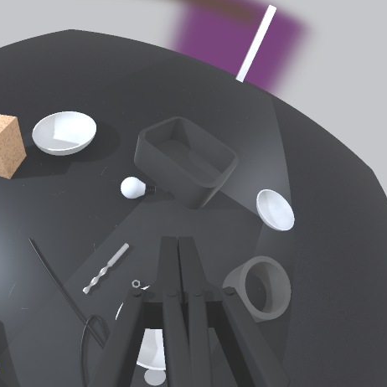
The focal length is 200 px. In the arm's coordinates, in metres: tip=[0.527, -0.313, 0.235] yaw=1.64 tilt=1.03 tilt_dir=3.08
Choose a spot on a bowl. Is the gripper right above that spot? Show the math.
Bowl: at (274, 210)
Where the gripper would land if lowered straight down: (144, 289)
Error right in the picture ≈ 0.267 m
Error up in the picture ≈ 0.165 m
Picture right, in the arm's axes = (cos(yaw), sin(yaw)) = (cos(1.64), sin(1.64)) = (-0.069, 0.998)
Picture up, in the arm's axes = (-sin(yaw), cos(yaw)) = (-0.998, -0.069)
Move = error right × picture right + error up × picture up = 0.267 × (-0.069, 0.998) + 0.165 × (-0.998, -0.069) = (-0.183, 0.255) m
New position = tip + move = (0.527, -0.313) + (-0.183, 0.255) = (0.344, -0.058) m
Distance to move = √((-0.183)² + 0.255²) = 0.314 m
Lined up (within 0.02 m)? 0.314 ≥ 0.02, so no
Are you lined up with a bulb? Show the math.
Bulb: at (136, 188)
Where the gripper would land if lowered straight down: (144, 289)
Error right in the picture ≈ -0.026 m
Error up in the picture ≈ 0.142 m
Picture right, in the arm's axes = (cos(yaw), sin(yaw)) = (cos(1.64), sin(1.64)) = (-0.069, 0.998)
Picture up, in the arm's axes = (-sin(yaw), cos(yaw)) = (-0.998, -0.069)
Move = error right × picture right + error up × picture up = -0.026 × (-0.069, 0.998) + 0.142 × (-0.998, -0.069) = (-0.140, -0.036) m
New position = tip + move = (0.527, -0.313) + (-0.140, -0.036) = (0.387, -0.349) m
Distance to move = √((-0.140)² + (-0.036)²) = 0.145 m
Lined up (within 0.02 m)? 0.145 ≥ 0.02, so no
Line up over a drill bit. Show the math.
Drill bit: at (105, 268)
Where the gripper would land if lowered straight down: (144, 289)
Error right in the picture ≈ -0.052 m
Error up in the picture ≈ 0.022 m
Picture right, in the arm's axes = (cos(yaw), sin(yaw)) = (cos(1.64), sin(1.64)) = (-0.069, 0.998)
Picture up, in the arm's axes = (-sin(yaw), cos(yaw)) = (-0.998, -0.069)
Move = error right × picture right + error up × picture up = -0.052 × (-0.069, 0.998) + 0.022 × (-0.998, -0.069) = (-0.018, -0.053) m
New position = tip + move = (0.527, -0.313) + (-0.018, -0.053) = (0.509, -0.366) m
Distance to move = √((-0.018)² + (-0.053)²) = 0.056 m
Already lined up (within 0.02 m)? 0.056 ≥ 0.02, so no
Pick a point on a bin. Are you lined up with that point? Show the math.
Bin: at (187, 154)
Where the gripper would land if lowered straight down: (144, 289)
Error right in the picture ≈ 0.072 m
Error up in the picture ≈ 0.280 m
Picture right, in the arm's axes = (cos(yaw), sin(yaw)) = (cos(1.64), sin(1.64)) = (-0.069, 0.998)
Picture up, in the arm's axes = (-sin(yaw), cos(yaw)) = (-0.998, -0.069)
Move = error right × picture right + error up × picture up = 0.072 × (-0.069, 0.998) + 0.280 × (-0.998, -0.069) = (-0.284, 0.053) m
New position = tip + move = (0.527, -0.313) + (-0.284, 0.053) = (0.243, -0.260) m
Distance to move = √((-0.284)² + 0.053²) = 0.289 m
Lined up (within 0.02 m)? 0.289 ≥ 0.02, so no
